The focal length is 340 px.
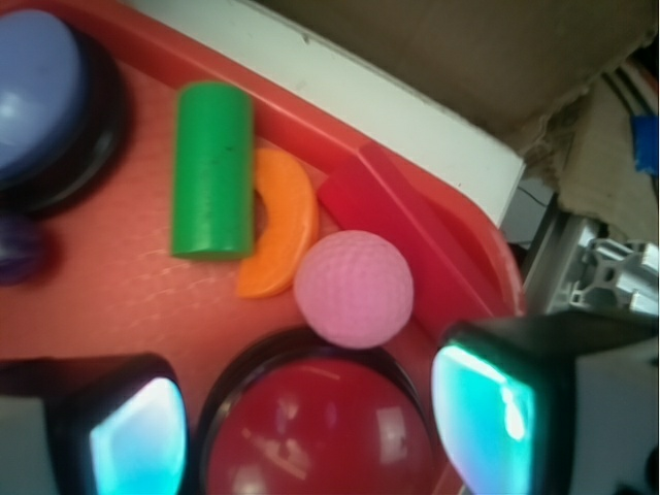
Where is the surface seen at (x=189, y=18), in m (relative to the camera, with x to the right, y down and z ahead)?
(-0.059, -0.112, 0.155)

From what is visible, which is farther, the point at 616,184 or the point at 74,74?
the point at 616,184

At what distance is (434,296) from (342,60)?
0.397 feet

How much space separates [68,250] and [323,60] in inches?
5.63

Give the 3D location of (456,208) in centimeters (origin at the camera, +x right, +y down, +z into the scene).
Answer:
(5.9, -1.8, 14.0)

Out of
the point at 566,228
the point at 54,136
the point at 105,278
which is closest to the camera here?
the point at 54,136

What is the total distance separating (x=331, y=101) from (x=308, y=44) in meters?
0.032

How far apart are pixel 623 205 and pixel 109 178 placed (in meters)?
0.236

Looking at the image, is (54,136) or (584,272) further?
(584,272)

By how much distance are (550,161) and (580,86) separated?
1.62 inches

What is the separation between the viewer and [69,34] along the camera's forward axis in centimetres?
11.3

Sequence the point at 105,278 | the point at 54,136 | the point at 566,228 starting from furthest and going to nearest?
1. the point at 566,228
2. the point at 105,278
3. the point at 54,136

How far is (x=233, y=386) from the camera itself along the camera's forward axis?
0.375 feet

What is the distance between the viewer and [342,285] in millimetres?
109

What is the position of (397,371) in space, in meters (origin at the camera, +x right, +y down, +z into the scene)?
(0.031, 0.043, 0.123)

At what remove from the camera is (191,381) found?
0.441 ft

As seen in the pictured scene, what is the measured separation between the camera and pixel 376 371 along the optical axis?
112 mm

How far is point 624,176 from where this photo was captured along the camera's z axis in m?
0.155

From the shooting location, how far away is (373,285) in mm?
109

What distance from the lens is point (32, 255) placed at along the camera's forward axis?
0.385 ft

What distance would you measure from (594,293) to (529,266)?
32 mm

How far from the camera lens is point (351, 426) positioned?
10.3cm

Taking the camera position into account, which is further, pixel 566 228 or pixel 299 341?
pixel 566 228
